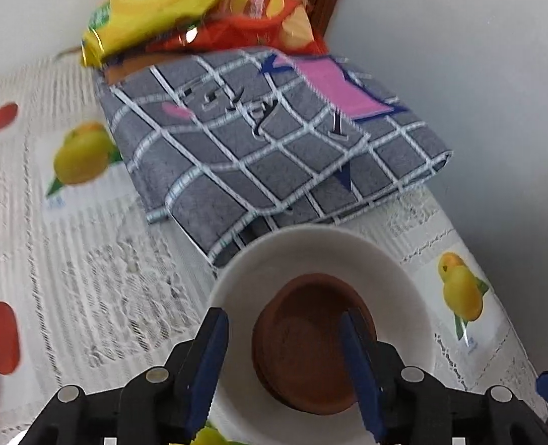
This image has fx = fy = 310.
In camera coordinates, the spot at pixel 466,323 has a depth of 20.6 cm.
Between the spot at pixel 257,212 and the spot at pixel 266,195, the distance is 3.8 cm.
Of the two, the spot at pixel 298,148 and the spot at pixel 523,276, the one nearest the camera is the spot at pixel 298,148.
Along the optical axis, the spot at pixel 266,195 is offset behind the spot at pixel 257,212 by 3.5 cm.
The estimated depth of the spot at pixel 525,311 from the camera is 32.1 cm.
